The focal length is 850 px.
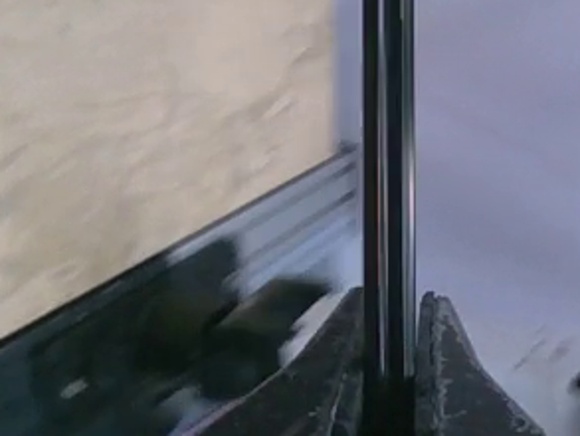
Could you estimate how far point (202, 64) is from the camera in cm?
66.0

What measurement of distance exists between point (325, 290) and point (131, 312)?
0.447 feet

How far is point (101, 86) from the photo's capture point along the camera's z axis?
0.584 meters

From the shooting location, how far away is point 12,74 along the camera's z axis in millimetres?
528

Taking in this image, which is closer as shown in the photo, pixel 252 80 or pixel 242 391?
pixel 242 391

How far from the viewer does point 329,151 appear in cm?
83.9

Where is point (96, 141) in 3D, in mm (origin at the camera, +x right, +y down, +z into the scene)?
(-124, -51, 590)

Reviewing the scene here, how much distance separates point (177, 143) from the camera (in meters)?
0.655

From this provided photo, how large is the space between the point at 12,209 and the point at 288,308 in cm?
18.2

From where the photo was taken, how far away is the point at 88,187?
23.37 inches

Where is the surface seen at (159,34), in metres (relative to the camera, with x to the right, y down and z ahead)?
(-0.089, -0.129, 0.617)

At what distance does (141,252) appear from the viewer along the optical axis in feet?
2.123

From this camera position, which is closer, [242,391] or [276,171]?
[242,391]

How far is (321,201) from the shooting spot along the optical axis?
32.71 inches

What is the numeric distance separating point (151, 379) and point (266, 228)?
180 mm

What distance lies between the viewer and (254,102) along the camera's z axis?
2.368ft

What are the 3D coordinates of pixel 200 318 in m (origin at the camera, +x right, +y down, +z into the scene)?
(-0.061, 0.072, 0.647)

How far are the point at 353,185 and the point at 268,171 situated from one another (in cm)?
14.6

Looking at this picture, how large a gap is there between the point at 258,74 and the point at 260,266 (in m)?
0.165

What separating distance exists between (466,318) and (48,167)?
1.498 feet
